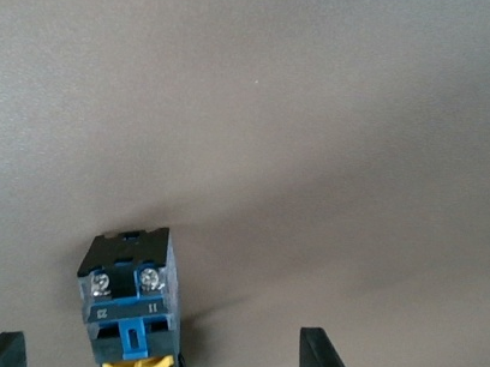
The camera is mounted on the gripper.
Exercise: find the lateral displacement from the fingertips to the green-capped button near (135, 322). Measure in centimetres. left by 0.8 cm
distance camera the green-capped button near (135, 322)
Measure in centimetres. 14.6 cm
